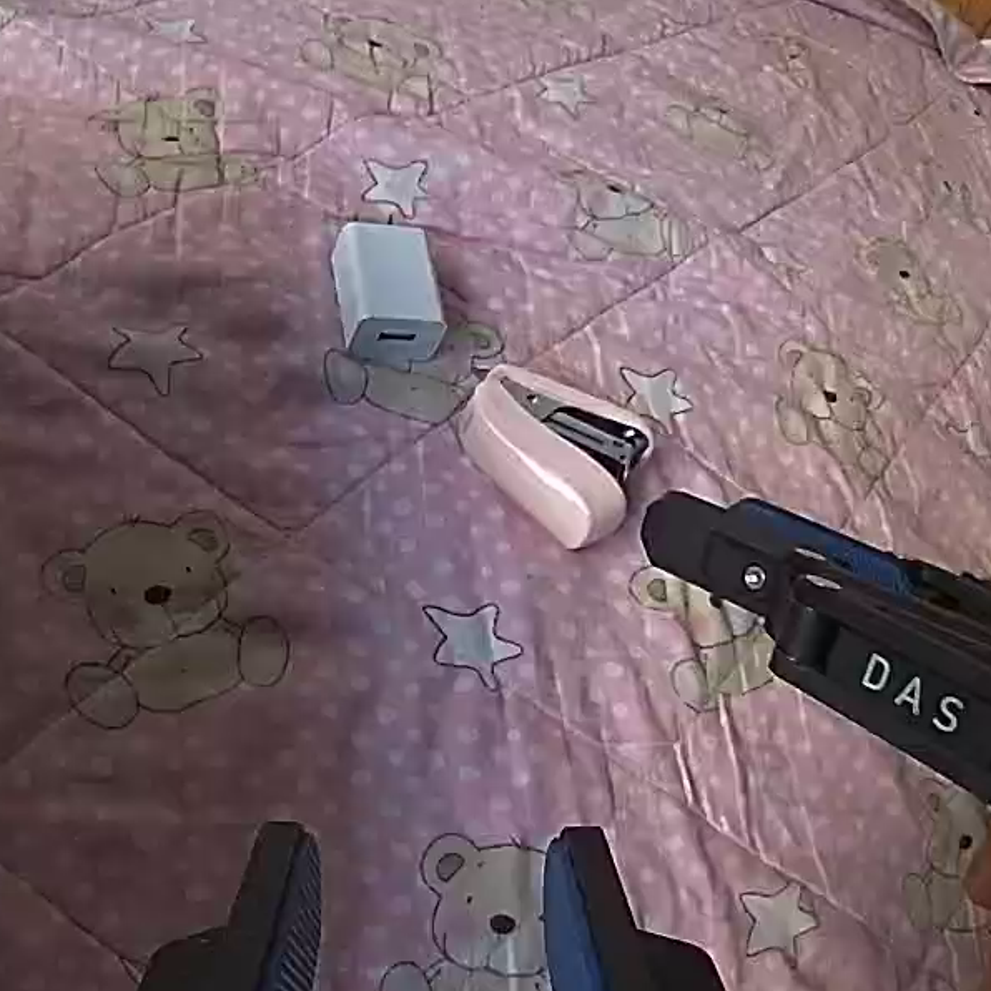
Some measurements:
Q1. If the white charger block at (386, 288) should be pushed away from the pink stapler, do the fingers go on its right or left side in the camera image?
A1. Right.

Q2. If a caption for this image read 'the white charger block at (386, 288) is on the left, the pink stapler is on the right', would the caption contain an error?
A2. No.

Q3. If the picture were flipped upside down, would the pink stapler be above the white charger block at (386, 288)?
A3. Yes.

